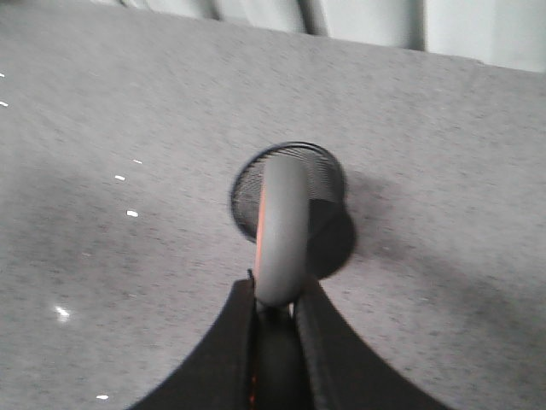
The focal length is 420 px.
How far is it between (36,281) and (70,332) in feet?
0.276

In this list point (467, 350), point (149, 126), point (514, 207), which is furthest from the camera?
point (149, 126)

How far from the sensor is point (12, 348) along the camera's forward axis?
16.86 inches

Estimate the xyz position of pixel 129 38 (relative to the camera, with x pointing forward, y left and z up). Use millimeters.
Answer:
(635, 222, 237)

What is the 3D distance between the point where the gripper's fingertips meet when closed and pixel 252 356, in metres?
0.032

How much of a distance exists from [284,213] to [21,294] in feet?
1.547

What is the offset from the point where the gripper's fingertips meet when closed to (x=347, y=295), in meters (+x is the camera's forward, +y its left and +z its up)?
(0.240, -0.060, -0.053)

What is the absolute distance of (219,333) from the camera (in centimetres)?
8.4

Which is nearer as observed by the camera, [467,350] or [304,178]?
[304,178]

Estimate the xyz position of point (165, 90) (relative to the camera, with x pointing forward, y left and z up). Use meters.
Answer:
(0.553, 0.146, 0.140)

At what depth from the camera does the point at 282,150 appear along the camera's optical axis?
1.115 ft

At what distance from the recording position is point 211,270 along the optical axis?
1.335 feet

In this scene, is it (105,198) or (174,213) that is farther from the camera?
(105,198)

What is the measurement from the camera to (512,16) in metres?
0.378

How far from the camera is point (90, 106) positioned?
58.2cm

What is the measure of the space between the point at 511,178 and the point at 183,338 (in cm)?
32.3

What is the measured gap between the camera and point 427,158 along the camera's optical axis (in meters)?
0.398

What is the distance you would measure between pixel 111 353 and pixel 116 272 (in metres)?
0.080

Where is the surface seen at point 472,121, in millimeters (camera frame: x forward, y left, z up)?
(403, -188, 71)

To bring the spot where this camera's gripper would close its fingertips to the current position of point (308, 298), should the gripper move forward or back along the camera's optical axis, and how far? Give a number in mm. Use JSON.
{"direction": "back", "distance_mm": 20}

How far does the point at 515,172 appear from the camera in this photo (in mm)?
368

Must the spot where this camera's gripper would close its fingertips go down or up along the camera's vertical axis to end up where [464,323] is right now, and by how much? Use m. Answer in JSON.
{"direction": "down", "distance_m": 0.066}

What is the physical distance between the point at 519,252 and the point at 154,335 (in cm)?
32.2

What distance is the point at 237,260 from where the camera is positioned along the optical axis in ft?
1.324

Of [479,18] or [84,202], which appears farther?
[84,202]

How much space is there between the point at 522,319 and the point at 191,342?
0.885 feet

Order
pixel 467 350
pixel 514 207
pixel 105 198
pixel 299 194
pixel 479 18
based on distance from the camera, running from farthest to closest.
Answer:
pixel 105 198 → pixel 479 18 → pixel 514 207 → pixel 467 350 → pixel 299 194
